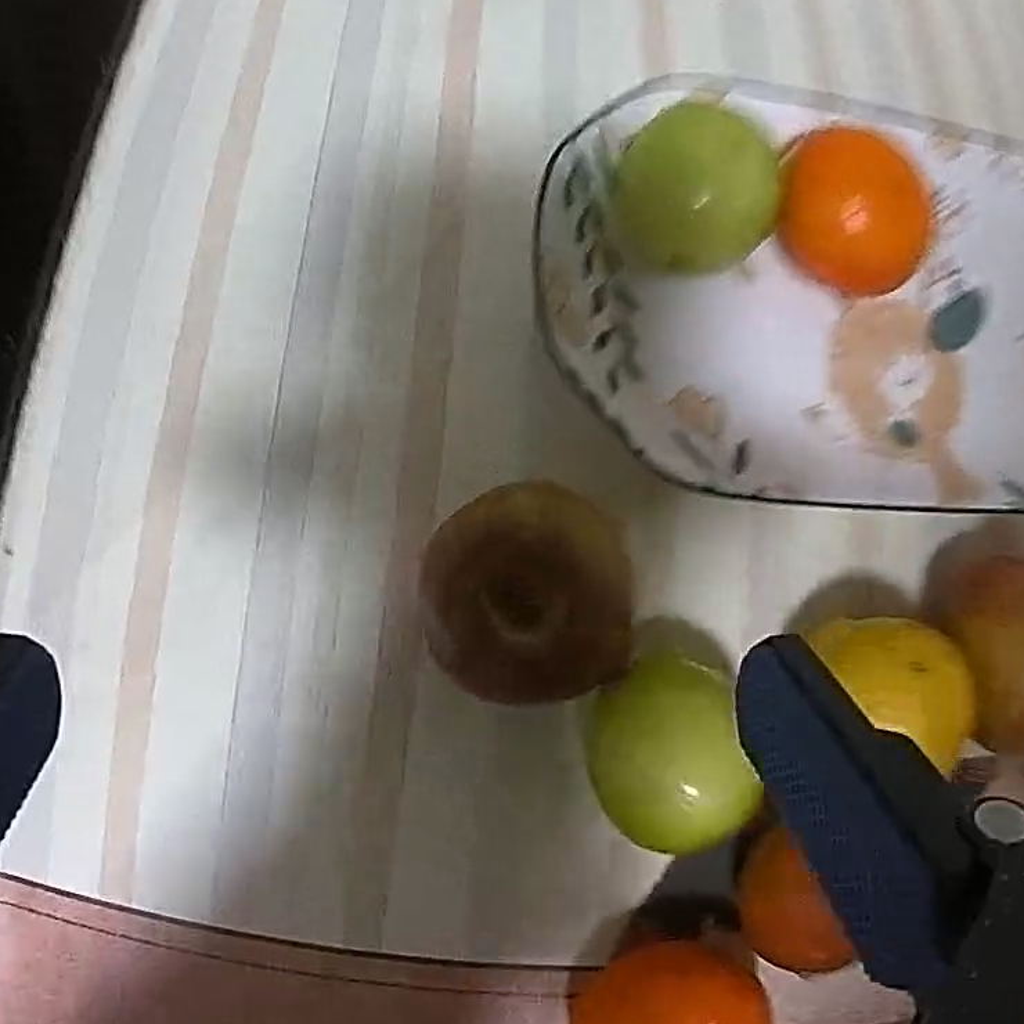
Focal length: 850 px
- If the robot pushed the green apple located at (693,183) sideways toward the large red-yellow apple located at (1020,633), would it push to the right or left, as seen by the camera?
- Right.
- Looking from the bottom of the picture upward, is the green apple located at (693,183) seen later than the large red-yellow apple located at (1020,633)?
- Yes.
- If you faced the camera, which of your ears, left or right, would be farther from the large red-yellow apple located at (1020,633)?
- Right.
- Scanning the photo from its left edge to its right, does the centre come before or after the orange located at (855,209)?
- Before.
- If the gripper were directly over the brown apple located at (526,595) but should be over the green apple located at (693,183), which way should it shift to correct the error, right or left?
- Right.
